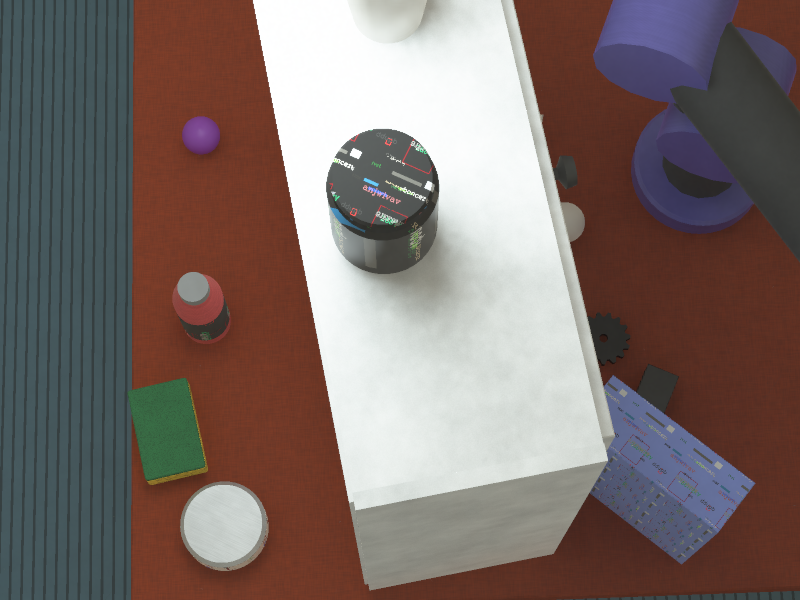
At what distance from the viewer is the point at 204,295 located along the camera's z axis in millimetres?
1724

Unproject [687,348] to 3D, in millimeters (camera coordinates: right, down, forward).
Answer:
(295, 50, 1838)

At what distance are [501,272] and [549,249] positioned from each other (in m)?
0.04

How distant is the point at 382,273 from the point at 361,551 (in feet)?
1.05

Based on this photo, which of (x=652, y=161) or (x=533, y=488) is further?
(x=652, y=161)

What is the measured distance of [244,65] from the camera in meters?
1.92

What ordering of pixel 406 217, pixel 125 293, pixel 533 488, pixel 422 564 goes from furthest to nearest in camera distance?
pixel 125 293, pixel 422 564, pixel 533 488, pixel 406 217

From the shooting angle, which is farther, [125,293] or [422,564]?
[125,293]

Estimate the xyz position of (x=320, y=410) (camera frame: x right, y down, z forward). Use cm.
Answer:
(-8.1, 11.2, 182.2)

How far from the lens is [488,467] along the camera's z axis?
4.249ft

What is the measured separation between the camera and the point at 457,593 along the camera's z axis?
1.77m

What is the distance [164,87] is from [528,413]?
76.8 centimetres

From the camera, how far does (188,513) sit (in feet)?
5.77

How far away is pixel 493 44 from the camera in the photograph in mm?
1385

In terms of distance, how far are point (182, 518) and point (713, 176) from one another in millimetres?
616

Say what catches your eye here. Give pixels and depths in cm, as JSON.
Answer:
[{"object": "gear", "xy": [612, 336], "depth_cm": 183.4}, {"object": "can", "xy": [224, 526], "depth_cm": 175.5}]

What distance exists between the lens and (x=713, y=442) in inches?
71.30

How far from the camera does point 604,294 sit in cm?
185.4
